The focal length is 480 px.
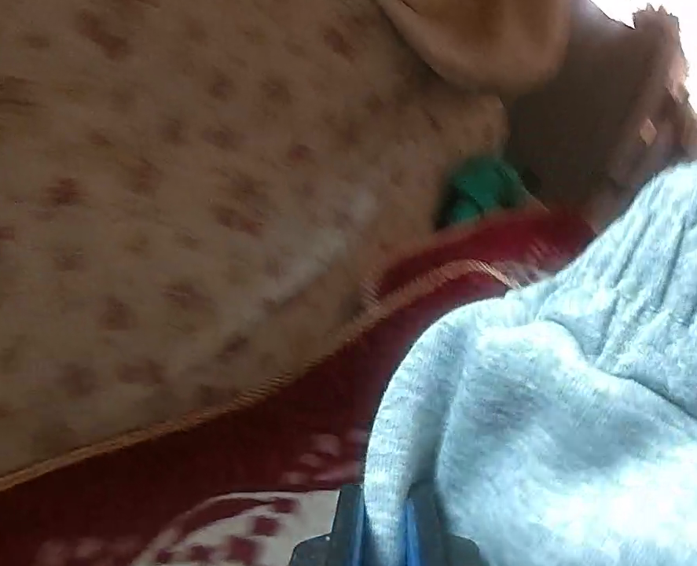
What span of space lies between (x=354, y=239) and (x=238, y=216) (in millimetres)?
132

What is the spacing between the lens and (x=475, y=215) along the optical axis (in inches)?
24.63

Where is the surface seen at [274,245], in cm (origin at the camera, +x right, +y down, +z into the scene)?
(-6.9, -3.6, 45.3)

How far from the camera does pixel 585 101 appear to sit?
838mm

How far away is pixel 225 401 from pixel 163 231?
15.9cm

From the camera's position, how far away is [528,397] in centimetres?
11.1

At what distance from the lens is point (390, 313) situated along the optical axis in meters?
0.491

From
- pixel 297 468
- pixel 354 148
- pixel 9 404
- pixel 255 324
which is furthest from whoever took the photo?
pixel 354 148

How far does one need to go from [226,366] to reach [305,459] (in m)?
0.108

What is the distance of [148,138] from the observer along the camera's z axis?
37.6cm

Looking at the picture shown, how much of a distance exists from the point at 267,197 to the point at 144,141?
134mm

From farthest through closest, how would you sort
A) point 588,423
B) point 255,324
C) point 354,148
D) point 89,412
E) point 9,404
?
point 354,148, point 255,324, point 89,412, point 9,404, point 588,423

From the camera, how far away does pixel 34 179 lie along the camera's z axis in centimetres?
30.3

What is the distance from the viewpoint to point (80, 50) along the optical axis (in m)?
0.310

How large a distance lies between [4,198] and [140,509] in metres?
0.249

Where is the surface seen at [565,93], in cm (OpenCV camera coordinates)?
(41.7, -39.9, 85.0)

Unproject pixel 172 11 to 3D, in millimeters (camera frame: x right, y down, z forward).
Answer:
(-154, -243, 355)

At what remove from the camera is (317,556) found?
85 mm

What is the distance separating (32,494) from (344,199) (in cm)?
40.3

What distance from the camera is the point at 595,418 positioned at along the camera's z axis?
0.100 metres

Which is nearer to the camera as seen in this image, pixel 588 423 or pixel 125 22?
pixel 588 423

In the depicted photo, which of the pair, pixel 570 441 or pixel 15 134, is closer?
pixel 570 441

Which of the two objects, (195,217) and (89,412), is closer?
(89,412)
